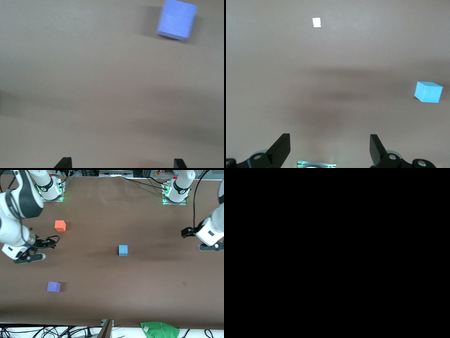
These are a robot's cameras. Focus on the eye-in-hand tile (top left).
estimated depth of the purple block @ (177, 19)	33.6 cm
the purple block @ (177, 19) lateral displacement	9.4 cm right
